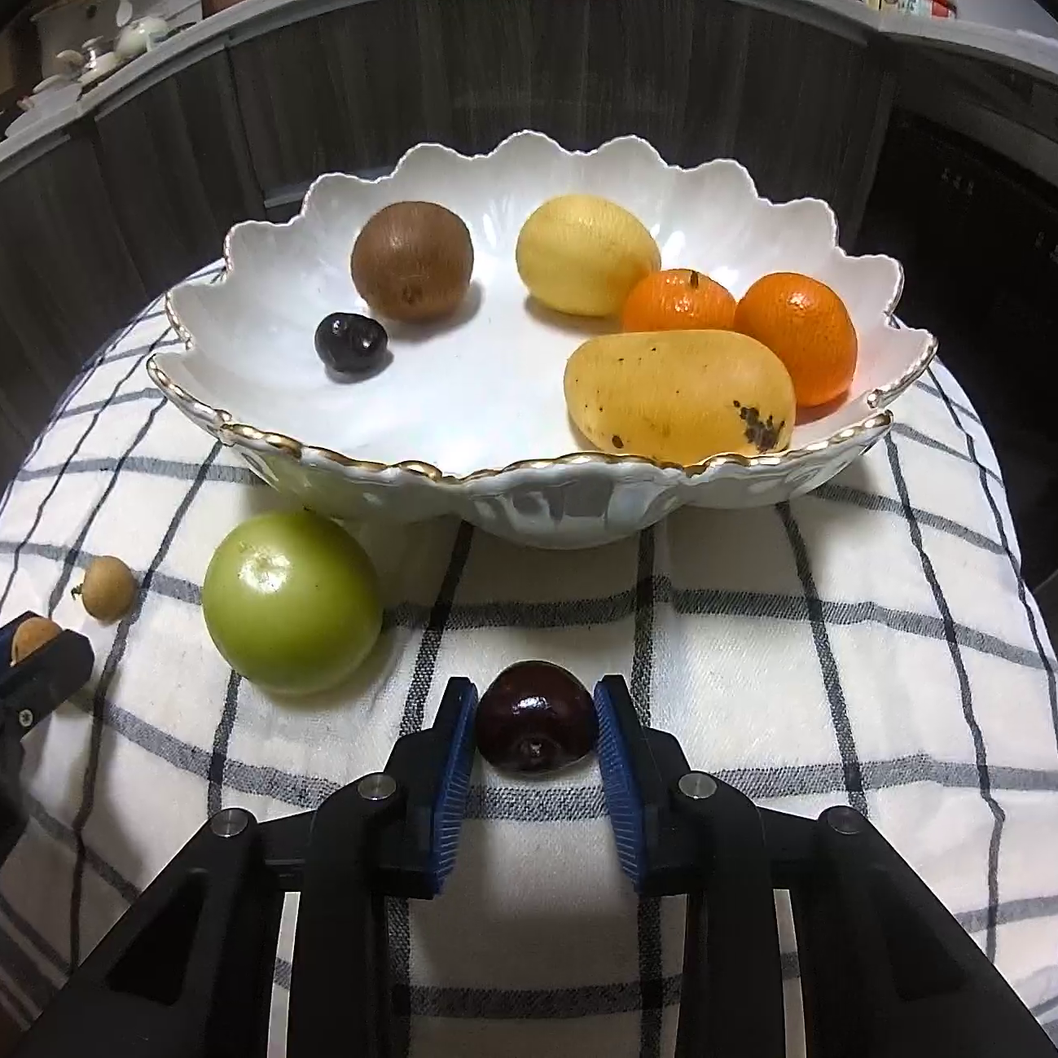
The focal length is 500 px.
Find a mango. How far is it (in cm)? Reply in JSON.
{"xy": [687, 397], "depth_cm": 12.4}
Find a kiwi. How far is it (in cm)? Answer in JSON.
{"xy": [410, 261], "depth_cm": 17.3}
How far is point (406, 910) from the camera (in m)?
0.10
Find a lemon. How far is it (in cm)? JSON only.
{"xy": [582, 251], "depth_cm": 16.8}
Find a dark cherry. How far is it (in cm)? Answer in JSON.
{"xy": [537, 721], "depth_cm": 10.2}
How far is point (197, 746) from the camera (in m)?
0.12
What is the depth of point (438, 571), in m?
0.15
